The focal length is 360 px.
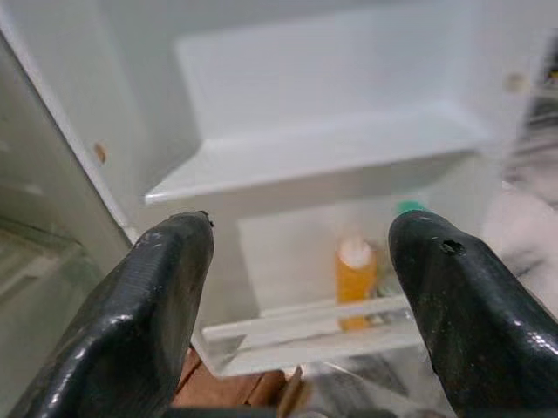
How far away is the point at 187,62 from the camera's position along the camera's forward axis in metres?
0.308

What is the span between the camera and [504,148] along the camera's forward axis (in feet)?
1.032

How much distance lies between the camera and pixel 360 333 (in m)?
0.518

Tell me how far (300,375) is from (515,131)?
2.313ft

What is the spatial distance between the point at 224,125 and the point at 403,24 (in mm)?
183

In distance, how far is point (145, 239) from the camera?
75 mm

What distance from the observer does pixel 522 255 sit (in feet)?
3.282

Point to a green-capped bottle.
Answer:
(407, 209)

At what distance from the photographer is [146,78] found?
0.307 meters

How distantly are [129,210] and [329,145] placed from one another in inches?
7.43

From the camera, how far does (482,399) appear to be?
0.205ft

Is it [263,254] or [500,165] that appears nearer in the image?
[500,165]

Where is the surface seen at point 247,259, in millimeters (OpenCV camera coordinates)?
(-45, 71, 483)

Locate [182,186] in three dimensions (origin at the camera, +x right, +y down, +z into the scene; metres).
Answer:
(-0.090, -0.019, 0.327)

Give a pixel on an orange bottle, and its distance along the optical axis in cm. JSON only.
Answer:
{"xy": [356, 271], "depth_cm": 45.2}

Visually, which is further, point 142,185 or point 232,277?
point 232,277

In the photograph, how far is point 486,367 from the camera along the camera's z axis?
6.1 centimetres

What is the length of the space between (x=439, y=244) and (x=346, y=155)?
0.843 ft
